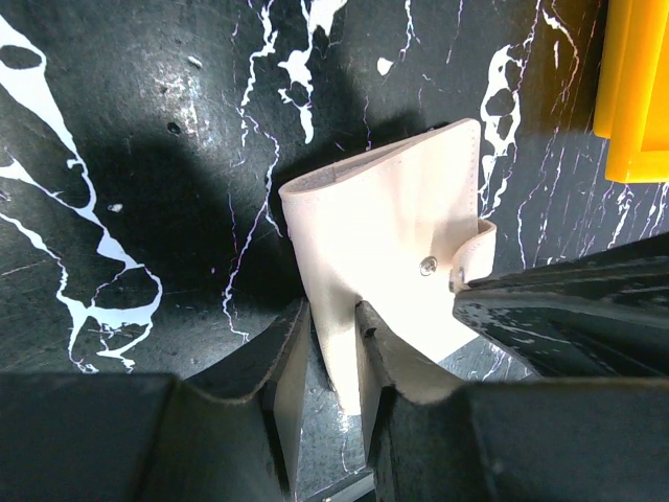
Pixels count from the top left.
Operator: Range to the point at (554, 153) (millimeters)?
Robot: 198 millimeters
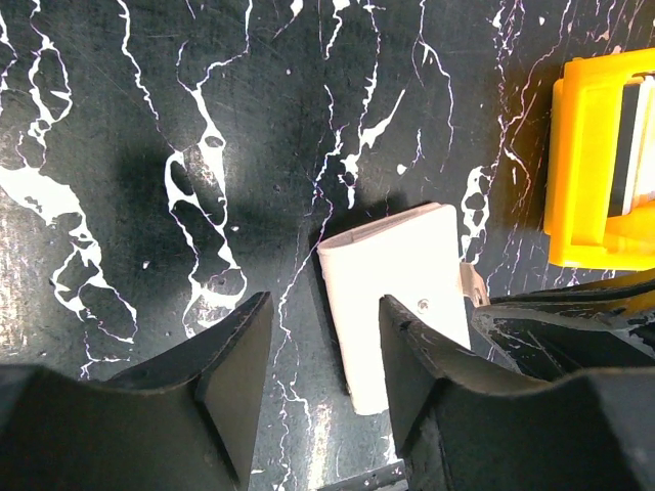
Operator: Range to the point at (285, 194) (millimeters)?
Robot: 183 millimeters
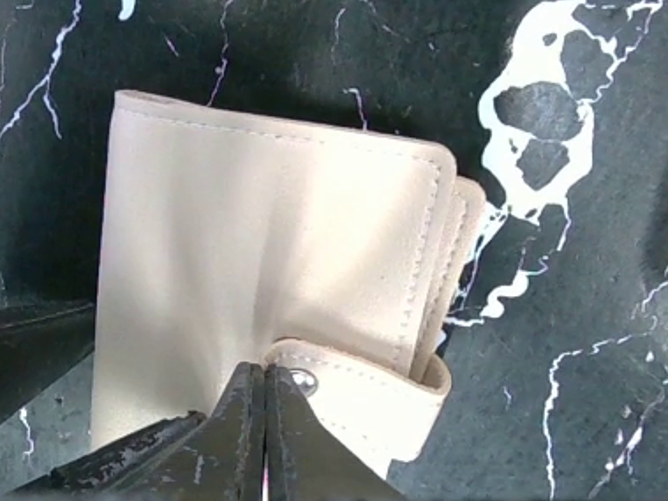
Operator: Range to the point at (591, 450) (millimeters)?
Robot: 171 millimeters
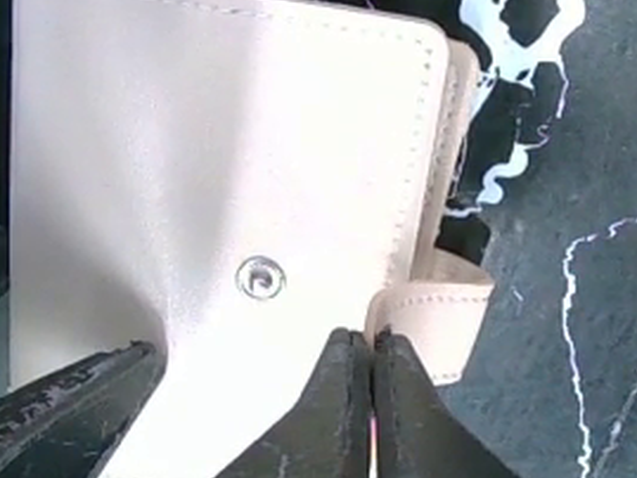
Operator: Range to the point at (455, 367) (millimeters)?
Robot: 175 millimeters
